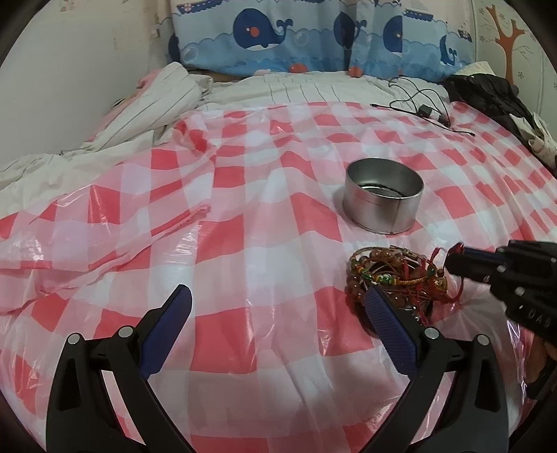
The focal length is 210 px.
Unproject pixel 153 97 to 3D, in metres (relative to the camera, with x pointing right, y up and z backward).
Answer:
(-0.377, 0.393, -0.485)

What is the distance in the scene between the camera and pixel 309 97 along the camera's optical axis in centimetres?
62.4

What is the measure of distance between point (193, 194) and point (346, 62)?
3.336ft

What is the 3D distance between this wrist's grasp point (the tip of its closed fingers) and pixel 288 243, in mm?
71

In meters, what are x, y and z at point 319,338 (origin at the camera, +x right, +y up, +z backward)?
(0.030, -0.080, -0.138)

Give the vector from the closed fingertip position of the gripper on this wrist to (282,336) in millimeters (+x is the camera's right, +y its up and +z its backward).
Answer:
(5, -49, -19)

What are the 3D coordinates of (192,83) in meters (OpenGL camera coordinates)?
(-0.302, 0.516, -0.600)

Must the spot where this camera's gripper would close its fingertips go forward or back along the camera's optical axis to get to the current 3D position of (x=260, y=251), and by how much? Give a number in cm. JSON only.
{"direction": "forward", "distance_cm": 6.8}

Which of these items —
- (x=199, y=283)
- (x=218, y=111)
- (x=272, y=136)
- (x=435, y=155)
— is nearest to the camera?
(x=199, y=283)

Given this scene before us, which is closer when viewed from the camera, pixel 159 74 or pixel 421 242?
pixel 421 242

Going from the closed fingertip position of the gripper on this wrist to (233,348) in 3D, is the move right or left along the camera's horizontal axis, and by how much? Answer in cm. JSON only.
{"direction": "left", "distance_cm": 3.5}

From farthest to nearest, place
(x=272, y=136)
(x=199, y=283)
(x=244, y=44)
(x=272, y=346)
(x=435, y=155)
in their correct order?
1. (x=244, y=44)
2. (x=272, y=136)
3. (x=435, y=155)
4. (x=199, y=283)
5. (x=272, y=346)

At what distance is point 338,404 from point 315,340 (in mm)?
52

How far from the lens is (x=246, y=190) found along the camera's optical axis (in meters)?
0.263

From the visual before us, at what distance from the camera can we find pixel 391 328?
0.076 m

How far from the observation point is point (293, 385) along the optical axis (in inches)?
4.79

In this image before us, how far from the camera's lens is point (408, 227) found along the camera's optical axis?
22.0 cm

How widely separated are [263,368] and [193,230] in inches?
6.28

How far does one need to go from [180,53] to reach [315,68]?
650mm

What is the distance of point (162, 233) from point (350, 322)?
0.697 ft

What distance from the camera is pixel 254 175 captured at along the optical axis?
0.285 metres

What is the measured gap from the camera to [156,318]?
0.246 feet

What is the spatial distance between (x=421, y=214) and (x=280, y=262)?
194 mm

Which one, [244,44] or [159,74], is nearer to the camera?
[159,74]

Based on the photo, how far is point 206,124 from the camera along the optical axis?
17.82 inches

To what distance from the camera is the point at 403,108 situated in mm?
571

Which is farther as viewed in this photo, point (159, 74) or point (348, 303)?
point (159, 74)
